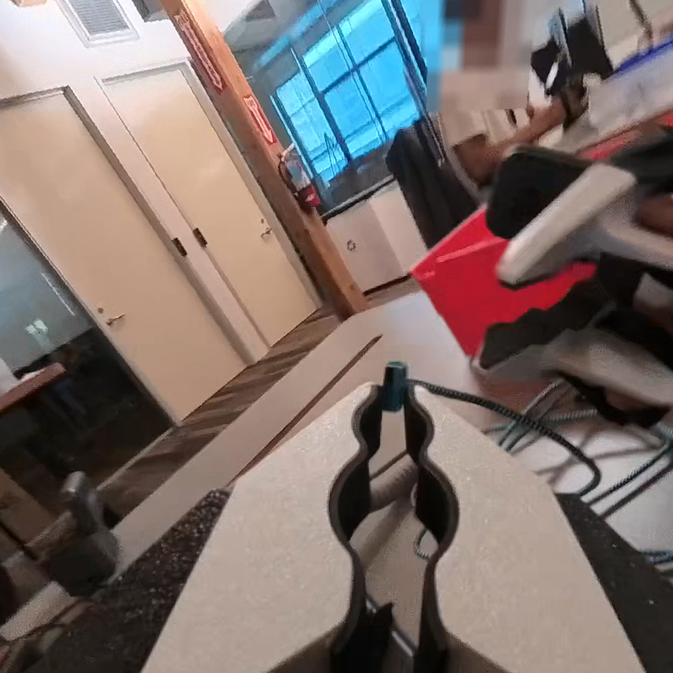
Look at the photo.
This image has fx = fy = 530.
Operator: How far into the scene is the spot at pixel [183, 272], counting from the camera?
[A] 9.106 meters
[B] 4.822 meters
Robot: B
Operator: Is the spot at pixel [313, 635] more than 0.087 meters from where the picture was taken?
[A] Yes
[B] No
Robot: B
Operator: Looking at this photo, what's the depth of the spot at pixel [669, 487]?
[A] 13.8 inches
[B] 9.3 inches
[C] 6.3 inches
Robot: B
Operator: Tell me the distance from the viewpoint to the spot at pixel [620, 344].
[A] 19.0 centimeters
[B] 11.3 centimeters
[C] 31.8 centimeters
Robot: A
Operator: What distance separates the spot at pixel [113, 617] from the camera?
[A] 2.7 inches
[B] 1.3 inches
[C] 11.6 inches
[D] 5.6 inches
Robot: A
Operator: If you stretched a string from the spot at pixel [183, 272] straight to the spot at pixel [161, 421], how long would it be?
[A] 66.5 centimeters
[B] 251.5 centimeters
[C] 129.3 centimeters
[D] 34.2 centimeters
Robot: C
